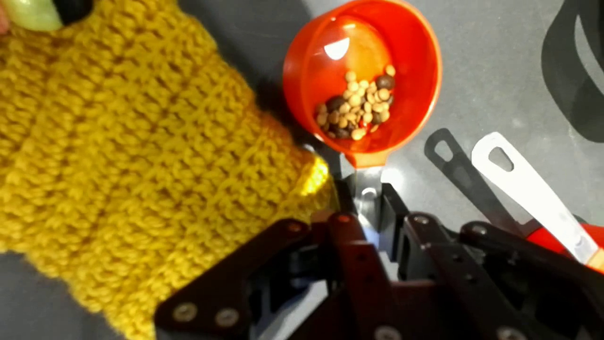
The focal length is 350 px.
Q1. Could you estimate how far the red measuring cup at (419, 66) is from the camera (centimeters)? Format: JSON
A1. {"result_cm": 14.8}

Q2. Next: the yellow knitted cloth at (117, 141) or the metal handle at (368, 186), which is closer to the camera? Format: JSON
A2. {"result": "yellow knitted cloth"}

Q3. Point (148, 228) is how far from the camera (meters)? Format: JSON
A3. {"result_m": 0.133}

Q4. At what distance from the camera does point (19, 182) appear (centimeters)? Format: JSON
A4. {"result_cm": 13.2}

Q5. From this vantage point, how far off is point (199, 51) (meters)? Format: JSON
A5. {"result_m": 0.139}

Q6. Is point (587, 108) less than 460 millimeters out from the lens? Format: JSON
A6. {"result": true}

